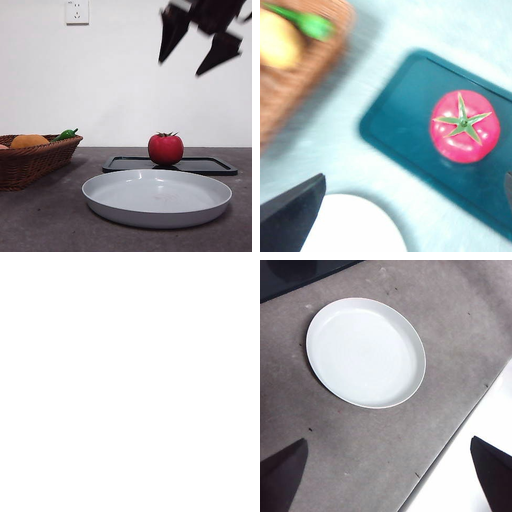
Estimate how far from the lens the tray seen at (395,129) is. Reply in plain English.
33.0 centimeters, roughly.
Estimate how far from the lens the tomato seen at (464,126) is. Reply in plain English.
25.0 centimeters, roughly.
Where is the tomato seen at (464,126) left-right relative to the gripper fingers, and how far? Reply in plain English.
My estimate is 5.1 centimeters right.
